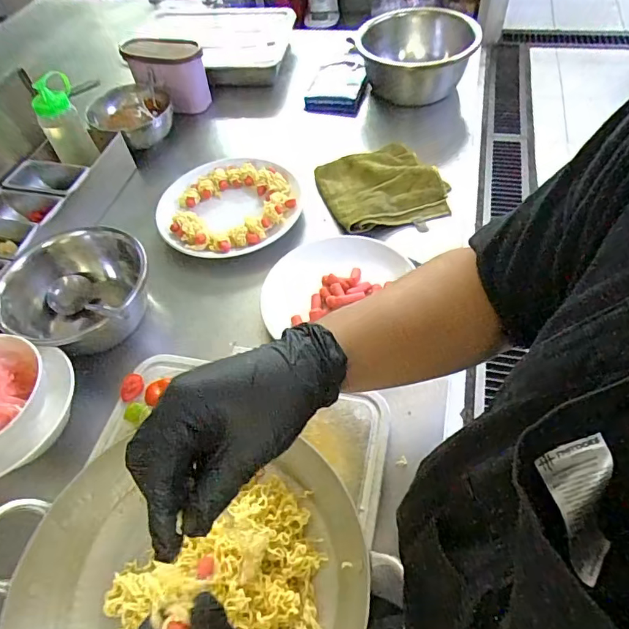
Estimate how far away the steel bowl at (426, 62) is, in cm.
100.1
